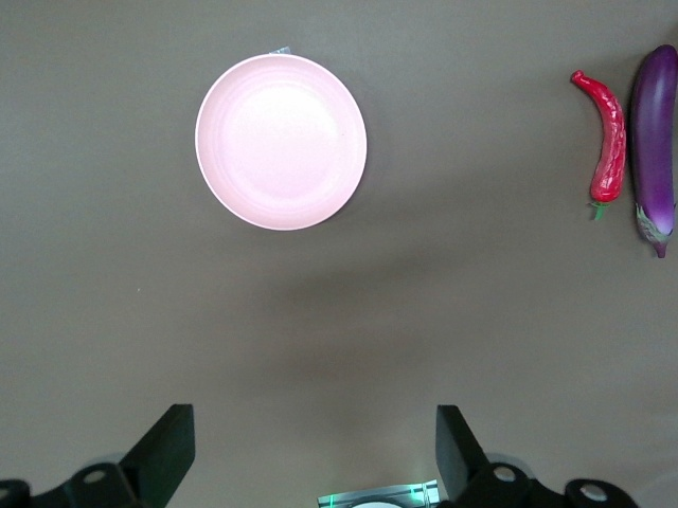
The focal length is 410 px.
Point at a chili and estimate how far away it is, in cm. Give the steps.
Pixel: (606, 139)
Edges: (594, 79), (614, 199)
Size in pixels = √((614 − 594)² + (199 − 79)²) = 122 px
Actual size ≈ 14.2 cm
Depth = focal length × actual size ÷ size in pixels = 410 × 14.2 ÷ 122 = 47.7 cm
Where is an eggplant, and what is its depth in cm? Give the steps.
Pixel: (654, 131)
Edges: (649, 242), (654, 50)
Size in pixels = √((654 − 649)² + (242 − 50)²) = 192 px
Actual size ≈ 22.4 cm
Depth = focal length × actual size ÷ size in pixels = 410 × 22.4 ÷ 192 = 47.8 cm
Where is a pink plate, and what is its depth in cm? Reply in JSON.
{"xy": [281, 143], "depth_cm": 48.9}
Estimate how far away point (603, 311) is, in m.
0.561
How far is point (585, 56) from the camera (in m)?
0.466
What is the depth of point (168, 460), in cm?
12.9
